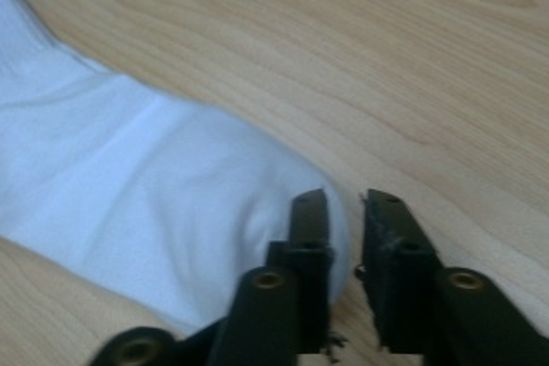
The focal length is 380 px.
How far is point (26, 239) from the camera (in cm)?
14.9
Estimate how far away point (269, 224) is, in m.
0.12
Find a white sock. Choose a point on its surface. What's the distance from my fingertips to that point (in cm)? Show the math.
Where the fingertips would meet: at (337, 227), depth ≈ 11.2 cm
White sock: at (105, 170), depth ≈ 15.2 cm
Ahead = object depth - fingertip depth = 15.2 - 11.2 = 4.0 cm
Right of the fingertips ≈ -9.1 cm
Down from the fingertips ≈ -2.1 cm
Straight-line distance = √(ahead² + right² + down²) = √(4.0² + (-9.1)² + (-2.1)²) = 10.2 cm
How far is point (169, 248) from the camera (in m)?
0.13
